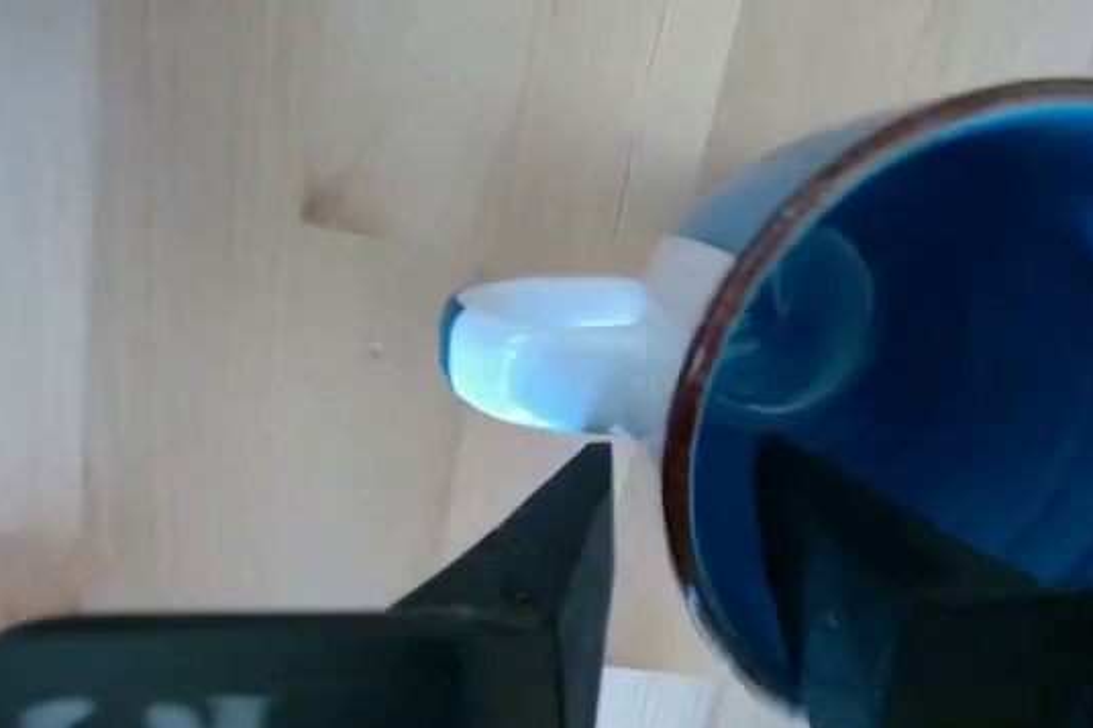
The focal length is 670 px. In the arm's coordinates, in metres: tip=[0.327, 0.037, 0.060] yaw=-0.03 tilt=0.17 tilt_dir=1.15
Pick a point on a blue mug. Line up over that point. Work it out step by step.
Blue mug: pixel (941, 388)
Where the gripper would land: (680, 479)
Gap right in the image ≈ 0.061 m
Gap up in the image ≈ 0.007 m
Image right, in the arm's axes = (cos(yaw), sin(yaw)) = (cos(-0.03), sin(-0.03)) = (1.000, -0.030)
Image up, in the arm's axes = (-sin(yaw), cos(yaw)) = (0.030, 1.000)
Move = gap right × image right + gap up × image up = 0.061 × (1.000, -0.030) + 0.007 × (0.030, 1.000) = (0.061, 0.005) m
Target = tip + move = (0.327, 0.037) + (0.061, 0.005) = (0.388, 0.042) m
Length of the move = √(0.061² + 0.005²) = 0.061 m
Lined up before moving (within 0.02 m)? 0.061 ≥ 0.02, so no
